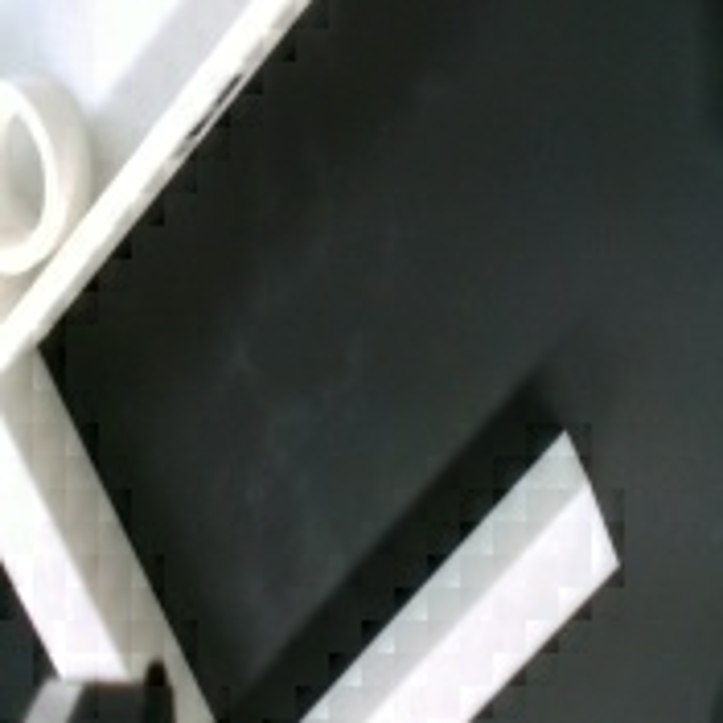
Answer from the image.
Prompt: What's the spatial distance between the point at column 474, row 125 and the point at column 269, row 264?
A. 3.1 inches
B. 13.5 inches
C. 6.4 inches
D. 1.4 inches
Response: A. 3.1 inches

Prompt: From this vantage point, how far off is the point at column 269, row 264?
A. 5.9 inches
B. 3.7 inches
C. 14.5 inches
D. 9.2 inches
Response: D. 9.2 inches

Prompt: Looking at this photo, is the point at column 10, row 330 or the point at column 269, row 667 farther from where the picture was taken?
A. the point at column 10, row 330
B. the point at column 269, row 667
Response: B. the point at column 269, row 667

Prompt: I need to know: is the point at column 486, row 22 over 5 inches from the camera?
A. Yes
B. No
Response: A. Yes

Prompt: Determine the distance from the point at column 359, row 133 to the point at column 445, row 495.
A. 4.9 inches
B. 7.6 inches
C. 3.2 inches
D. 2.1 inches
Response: C. 3.2 inches

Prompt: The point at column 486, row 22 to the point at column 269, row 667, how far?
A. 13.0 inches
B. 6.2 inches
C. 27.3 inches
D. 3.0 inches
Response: B. 6.2 inches

